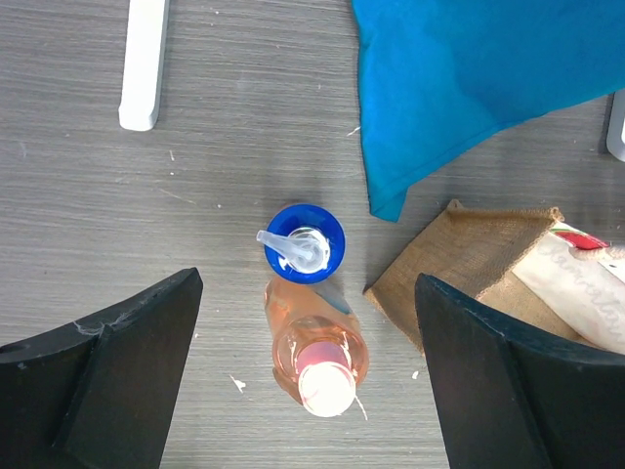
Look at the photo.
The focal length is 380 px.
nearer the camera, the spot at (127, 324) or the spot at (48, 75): spot at (127, 324)
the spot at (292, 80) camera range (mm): 379
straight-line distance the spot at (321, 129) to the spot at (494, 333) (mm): 326
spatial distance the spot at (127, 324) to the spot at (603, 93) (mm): 324
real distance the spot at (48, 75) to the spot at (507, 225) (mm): 431
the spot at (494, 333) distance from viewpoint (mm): 87
